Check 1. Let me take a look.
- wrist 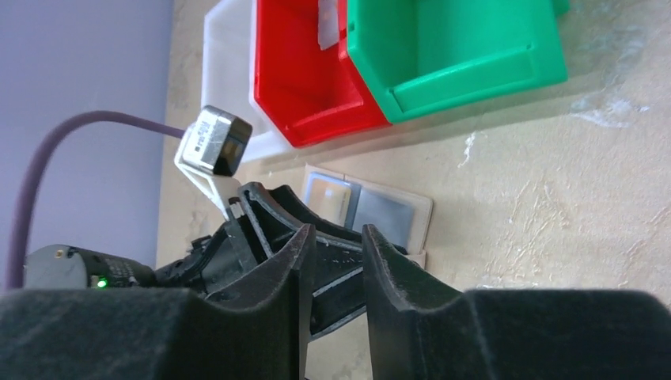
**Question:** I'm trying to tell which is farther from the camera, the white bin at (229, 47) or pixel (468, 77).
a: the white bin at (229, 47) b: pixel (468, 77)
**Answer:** a

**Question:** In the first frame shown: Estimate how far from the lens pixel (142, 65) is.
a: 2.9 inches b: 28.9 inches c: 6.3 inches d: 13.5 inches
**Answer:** b

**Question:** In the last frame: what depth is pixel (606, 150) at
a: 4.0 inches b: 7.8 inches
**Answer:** b

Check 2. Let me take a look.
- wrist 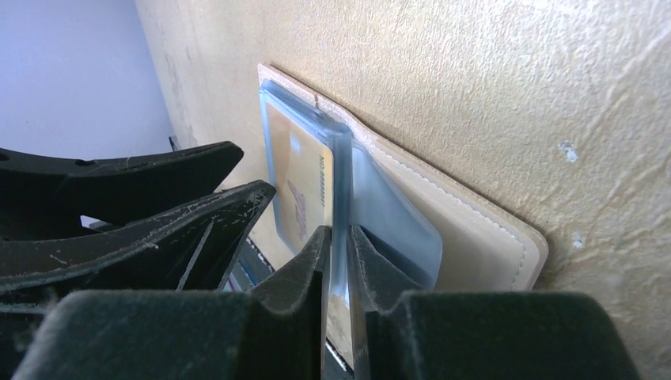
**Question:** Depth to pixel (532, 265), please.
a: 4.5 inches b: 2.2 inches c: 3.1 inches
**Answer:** c

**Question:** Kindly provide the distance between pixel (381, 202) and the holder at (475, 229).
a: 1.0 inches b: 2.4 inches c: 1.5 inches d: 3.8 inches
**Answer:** c

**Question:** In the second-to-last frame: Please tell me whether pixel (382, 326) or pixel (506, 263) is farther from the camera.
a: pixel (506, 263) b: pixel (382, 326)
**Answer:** a

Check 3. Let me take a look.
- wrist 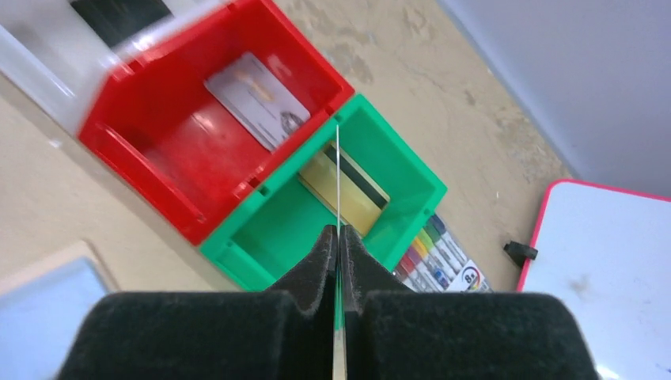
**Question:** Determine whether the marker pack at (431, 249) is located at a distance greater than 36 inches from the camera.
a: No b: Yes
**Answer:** a

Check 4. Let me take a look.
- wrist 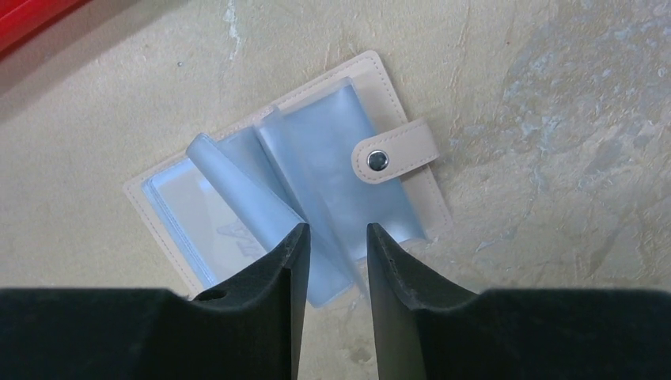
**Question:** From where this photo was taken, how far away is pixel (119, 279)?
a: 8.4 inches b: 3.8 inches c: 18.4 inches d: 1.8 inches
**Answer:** a

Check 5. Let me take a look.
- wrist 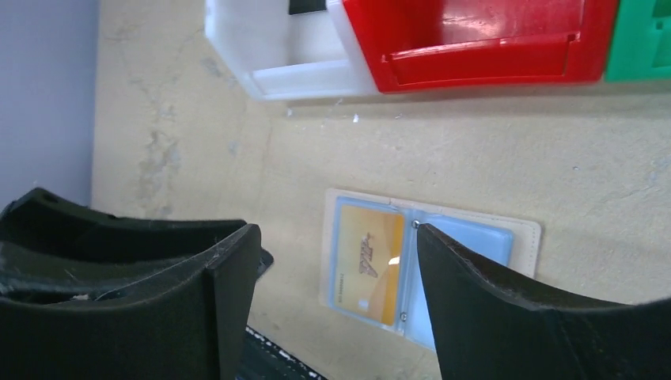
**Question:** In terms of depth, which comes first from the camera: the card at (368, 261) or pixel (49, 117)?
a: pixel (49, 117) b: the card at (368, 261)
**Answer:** b

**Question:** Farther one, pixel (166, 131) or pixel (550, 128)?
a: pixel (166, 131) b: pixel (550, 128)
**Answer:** a

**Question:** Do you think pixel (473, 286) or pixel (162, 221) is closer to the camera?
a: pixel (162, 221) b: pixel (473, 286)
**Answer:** b

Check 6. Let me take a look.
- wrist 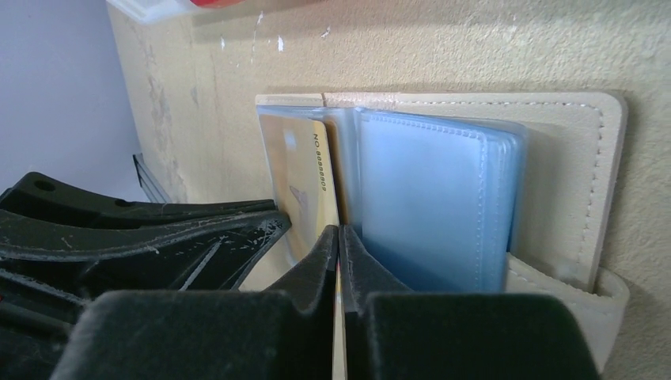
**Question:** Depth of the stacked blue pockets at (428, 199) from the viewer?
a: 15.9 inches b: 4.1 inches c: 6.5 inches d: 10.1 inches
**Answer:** b

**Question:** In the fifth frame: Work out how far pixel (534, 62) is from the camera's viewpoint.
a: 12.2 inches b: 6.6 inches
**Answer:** b

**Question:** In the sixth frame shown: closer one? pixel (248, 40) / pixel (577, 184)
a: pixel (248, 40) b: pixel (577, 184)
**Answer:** b

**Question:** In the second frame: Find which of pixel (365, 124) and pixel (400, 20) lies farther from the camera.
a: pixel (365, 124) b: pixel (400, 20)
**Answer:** a

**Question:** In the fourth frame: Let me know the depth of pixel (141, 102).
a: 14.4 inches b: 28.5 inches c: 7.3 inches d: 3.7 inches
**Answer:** c

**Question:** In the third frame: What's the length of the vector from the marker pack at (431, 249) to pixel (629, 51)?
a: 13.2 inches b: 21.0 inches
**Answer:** a

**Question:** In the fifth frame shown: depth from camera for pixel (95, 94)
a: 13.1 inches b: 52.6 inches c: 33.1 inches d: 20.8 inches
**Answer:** d

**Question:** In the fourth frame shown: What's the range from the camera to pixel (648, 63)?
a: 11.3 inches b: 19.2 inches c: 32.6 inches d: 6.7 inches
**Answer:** d

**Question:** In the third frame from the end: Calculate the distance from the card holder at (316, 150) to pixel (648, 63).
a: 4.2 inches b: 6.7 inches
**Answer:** b

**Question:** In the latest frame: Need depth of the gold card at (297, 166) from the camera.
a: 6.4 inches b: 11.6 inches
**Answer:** a

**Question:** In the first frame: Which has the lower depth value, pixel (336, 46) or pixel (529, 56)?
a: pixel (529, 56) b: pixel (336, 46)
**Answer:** a

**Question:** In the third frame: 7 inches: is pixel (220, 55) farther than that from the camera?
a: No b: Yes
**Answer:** b

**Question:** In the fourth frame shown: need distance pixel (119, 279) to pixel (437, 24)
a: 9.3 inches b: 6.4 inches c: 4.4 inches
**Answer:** a

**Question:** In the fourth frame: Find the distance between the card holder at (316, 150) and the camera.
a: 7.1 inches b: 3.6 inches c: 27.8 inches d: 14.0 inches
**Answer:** a

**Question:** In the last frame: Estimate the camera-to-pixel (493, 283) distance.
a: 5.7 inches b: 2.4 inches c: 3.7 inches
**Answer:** c

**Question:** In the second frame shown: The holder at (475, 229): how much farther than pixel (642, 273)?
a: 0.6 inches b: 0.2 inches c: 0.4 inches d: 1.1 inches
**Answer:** d

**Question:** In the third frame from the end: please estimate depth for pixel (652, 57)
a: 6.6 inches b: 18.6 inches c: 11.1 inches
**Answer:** a

